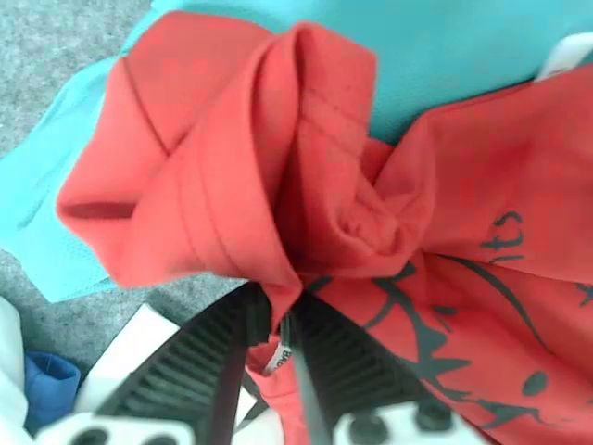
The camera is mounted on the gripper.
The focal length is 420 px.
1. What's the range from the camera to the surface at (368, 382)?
Roughly 8.8 centimeters.
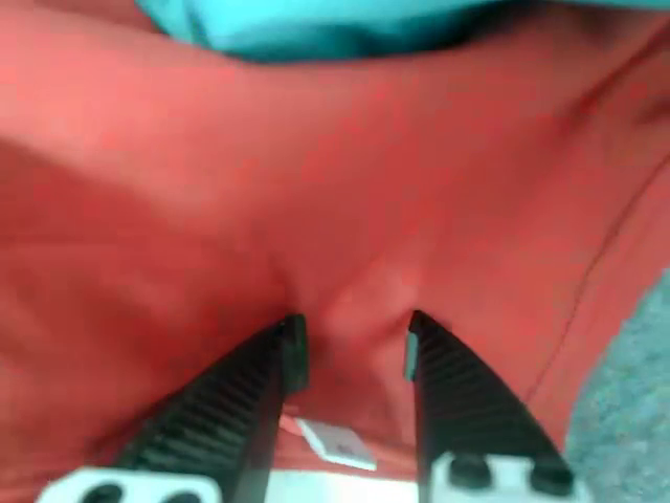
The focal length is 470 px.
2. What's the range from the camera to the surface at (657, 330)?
Roughly 15.1 centimeters.
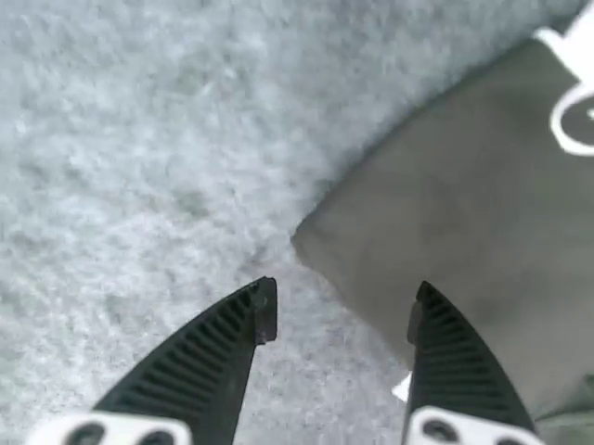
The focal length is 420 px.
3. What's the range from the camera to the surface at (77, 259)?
Roughly 17.4 centimeters.
